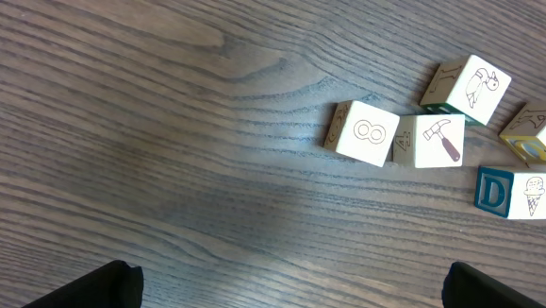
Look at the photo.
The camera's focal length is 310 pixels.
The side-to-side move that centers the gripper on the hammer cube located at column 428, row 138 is 0.085 m to the right.
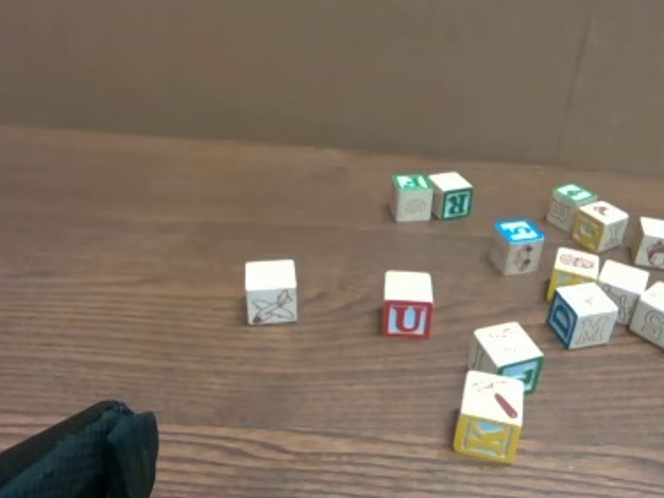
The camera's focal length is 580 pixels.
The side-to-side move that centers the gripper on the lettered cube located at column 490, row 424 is 0.034 m to the right.
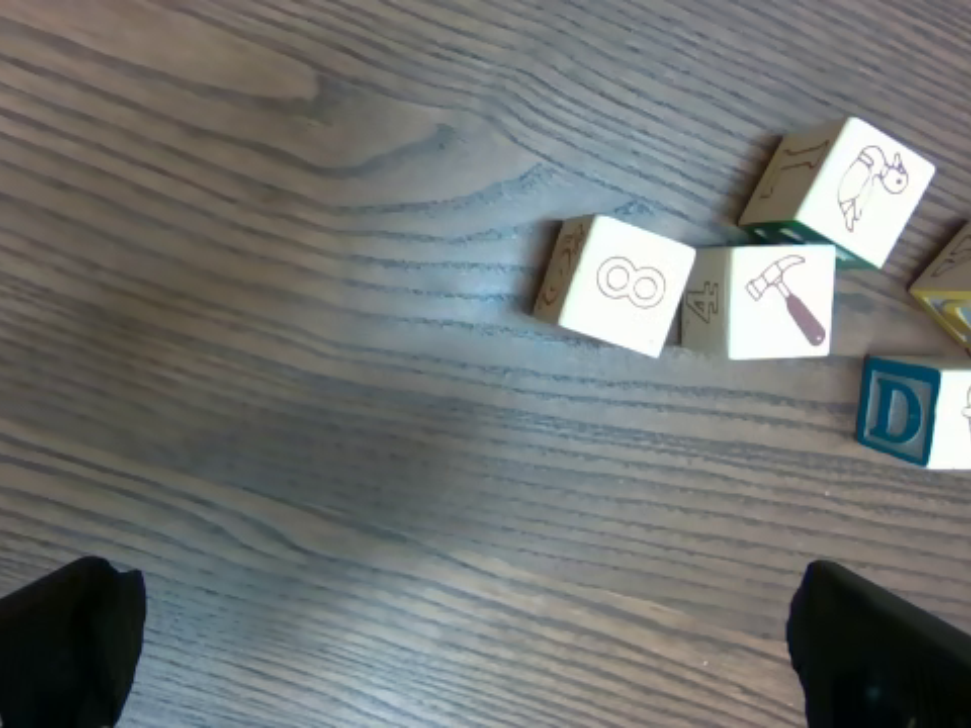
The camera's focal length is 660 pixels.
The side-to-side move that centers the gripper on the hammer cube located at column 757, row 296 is 0.085 m to the right.
